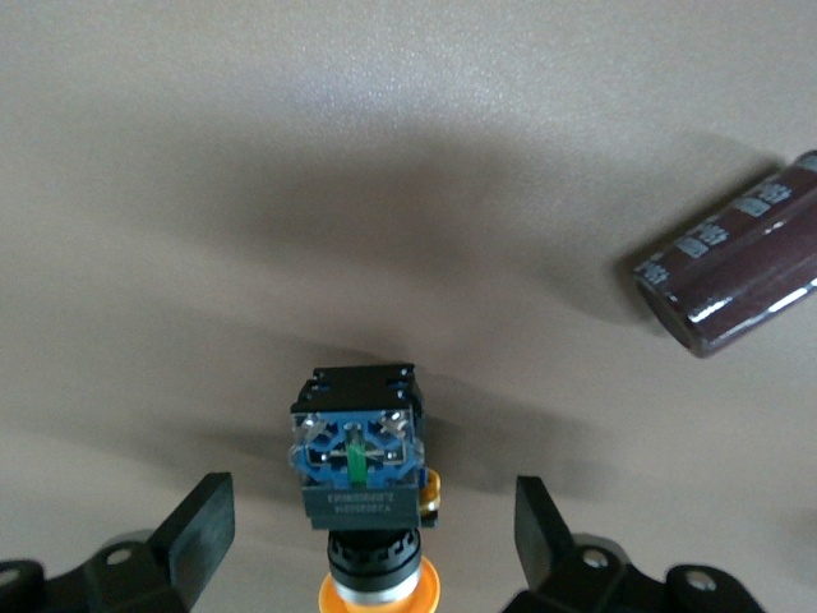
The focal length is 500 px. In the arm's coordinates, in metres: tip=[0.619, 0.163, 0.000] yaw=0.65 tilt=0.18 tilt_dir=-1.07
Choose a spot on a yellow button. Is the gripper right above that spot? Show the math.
Yellow button: pixel (369, 512)
Spot straight below the gripper: (379, 488)
Offset right in the image ~ -0.001 m
Offset up in the image ~ 0.011 m (measured in the arm's xy plane; from this camera angle, the point appears below the landing spot)
Image right, in the arm's axes = (cos(yaw), sin(yaw)) = (cos(0.65), sin(0.65)) = (0.796, 0.605)
Image up, in the arm's axes = (-sin(yaw), cos(yaw)) = (-0.605, 0.796)
Move = offset right * image right + offset up * image up = -0.001 * (0.796, 0.605) + 0.011 * (-0.605, 0.796) = (-0.007, 0.008) m
New position = tip + move = (0.619, 0.163) + (-0.007, 0.008) = (0.612, 0.171) m
Distance to move = sqrt((-0.007)**2 + 0.008**2) = 0.011 m
Lined up (within 0.02 m)? 0.011 < 0.02, so yes
